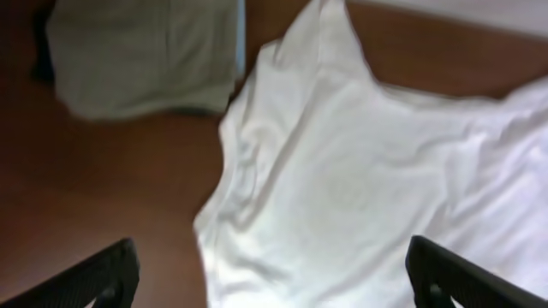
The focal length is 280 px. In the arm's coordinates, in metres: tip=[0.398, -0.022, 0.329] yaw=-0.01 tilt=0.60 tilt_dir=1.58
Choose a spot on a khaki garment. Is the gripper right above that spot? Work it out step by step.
Khaki garment: pixel (141, 55)
Where the gripper would land: (276, 207)
Error right in the picture ≈ -0.202 m
Error up in the picture ≈ 0.222 m
Picture right, in the arm's axes = (cos(yaw), sin(yaw)) = (cos(-0.01), sin(-0.01)) = (1.000, -0.010)
Picture up, in the arm's axes = (-sin(yaw), cos(yaw)) = (0.010, 1.000)
Move = error right × picture right + error up × picture up = -0.202 × (1.000, -0.010) + 0.222 × (0.010, 1.000) = (-0.200, 0.224) m
Goal = tip + move = (0.398, -0.022) + (-0.200, 0.224) = (0.198, 0.202) m
Distance to move = √((-0.200)² + 0.224²) = 0.300 m
Lined up (within 0.02 m)? 0.300 ≥ 0.02, so no
